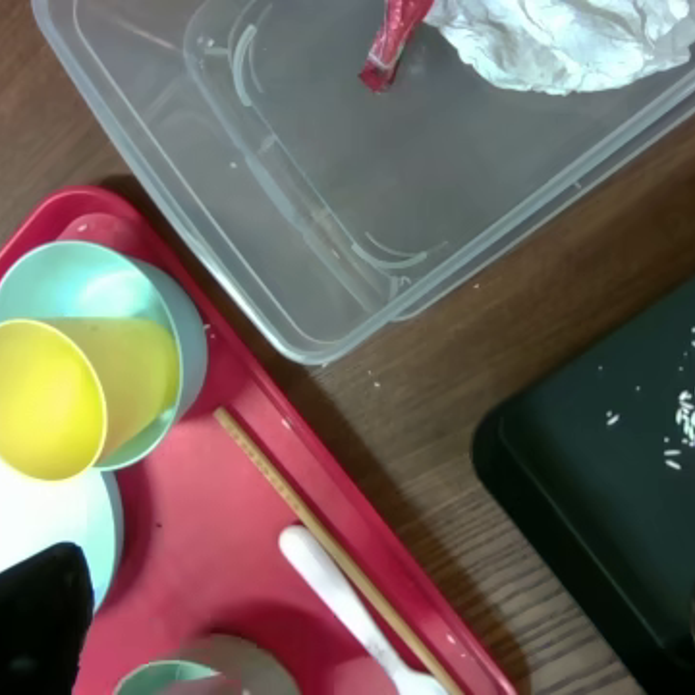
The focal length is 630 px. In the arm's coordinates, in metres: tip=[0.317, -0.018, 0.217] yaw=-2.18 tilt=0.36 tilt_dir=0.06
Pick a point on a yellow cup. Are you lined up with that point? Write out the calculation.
Yellow cup: pixel (35, 396)
Spot straight below the gripper: (497, 350)
Offset right in the picture ≈ -0.210 m
Offset up in the picture ≈ -0.020 m
Picture right, in the arm's axes = (cos(yaw), sin(yaw)) = (cos(-2.18), sin(-2.18)) = (-0.572, -0.820)
Picture up, in the arm's axes = (-sin(yaw), cos(yaw)) = (0.820, -0.572)
Move = offset right × picture right + offset up × picture up = -0.210 × (-0.572, -0.820) + (-0.020) × (0.820, -0.572) = (0.104, 0.184) m
New position = tip + move = (0.317, -0.018) + (0.104, 0.184) = (0.421, 0.166) m
Length of the move = √(0.104² + 0.184²) = 0.211 m
Lined up (within 0.02 m)? 0.211 ≥ 0.02, so no
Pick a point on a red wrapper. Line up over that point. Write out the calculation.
Red wrapper: pixel (396, 39)
Spot straight below the gripper: (497, 350)
Offset right in the picture ≈ -0.047 m
Offset up in the picture ≈ 0.145 m
Picture right, in the arm's axes = (cos(yaw), sin(yaw)) = (cos(-2.18), sin(-2.18)) = (-0.572, -0.820)
Picture up, in the arm's axes = (-sin(yaw), cos(yaw)) = (0.820, -0.572)
Move = offset right × picture right + offset up × picture up = -0.047 × (-0.572, -0.820) + 0.145 × (0.820, -0.572) = (0.146, -0.044) m
New position = tip + move = (0.317, -0.018) + (0.146, -0.044) = (0.463, -0.062) m
Length of the move = √(0.146² + (-0.044)²) = 0.152 m
Lined up before moving (within 0.02 m)? 0.152 ≥ 0.02, so no
